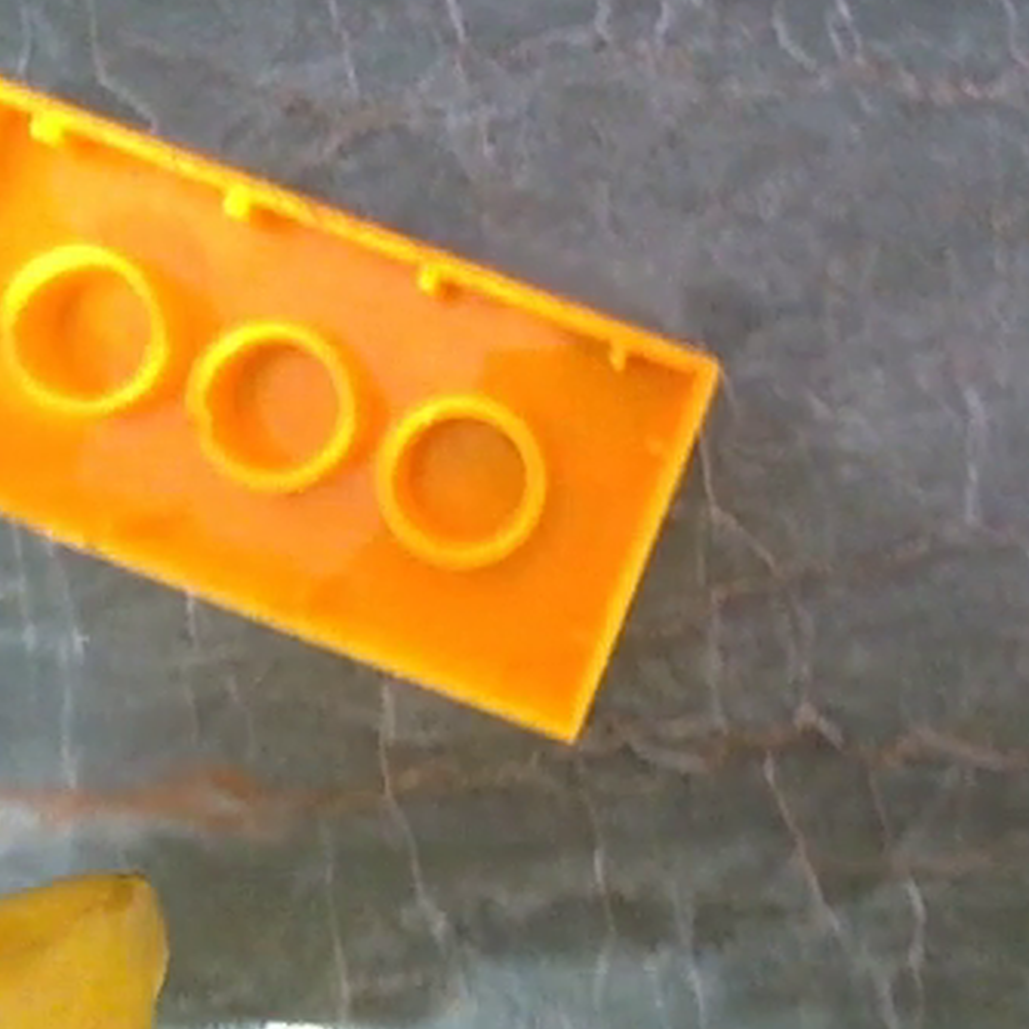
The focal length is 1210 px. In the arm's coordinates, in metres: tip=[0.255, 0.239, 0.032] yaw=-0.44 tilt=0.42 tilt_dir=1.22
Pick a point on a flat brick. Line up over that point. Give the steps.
Flat brick: pixel (275, 402)
Going straight down, the gripper lands at: (667, 866)
Offset right in the picture: about -0.032 m
Offset up in the picture: about 0.041 m
Picture right, in the arm's axes = (cos(yaw), sin(yaw)) = (cos(-0.44), sin(-0.44)) = (0.905, -0.426)
Picture up, in the arm's axes = (-sin(yaw), cos(yaw)) = (0.426, 0.905)
Move = offset right * picture right + offset up * picture up = -0.032 * (0.905, -0.426) + 0.041 * (0.426, 0.905) = (-0.011, 0.051) m
Target = tip + move = (0.255, 0.239) + (-0.011, 0.051) = (0.244, 0.290) m
Length of the move = sqrt((-0.011)^2 + 0.051^2) = 0.052 m
Lined up before the move (within 0.02 m)? 0.052 >= 0.02, so no
